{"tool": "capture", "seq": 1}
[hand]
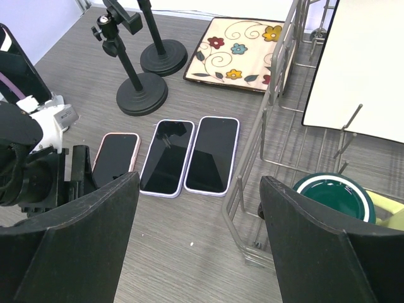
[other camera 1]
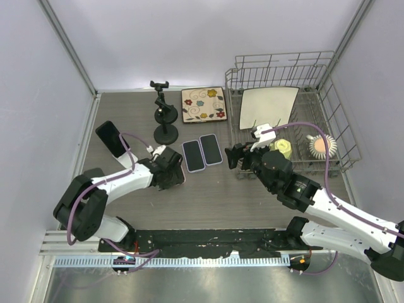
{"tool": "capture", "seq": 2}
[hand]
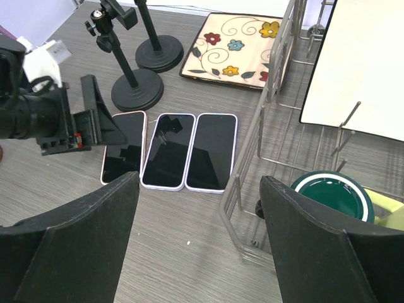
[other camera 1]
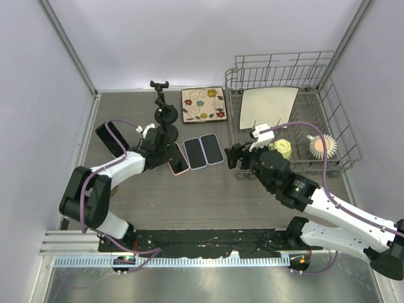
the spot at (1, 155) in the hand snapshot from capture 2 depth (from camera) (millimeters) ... 492
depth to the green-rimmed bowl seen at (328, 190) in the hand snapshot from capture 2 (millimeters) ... 252
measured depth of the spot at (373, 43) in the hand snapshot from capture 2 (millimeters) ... 269
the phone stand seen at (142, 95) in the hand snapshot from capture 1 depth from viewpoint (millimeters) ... 511
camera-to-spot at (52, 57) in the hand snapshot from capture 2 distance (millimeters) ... 339
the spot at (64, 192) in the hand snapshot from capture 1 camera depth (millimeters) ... 311
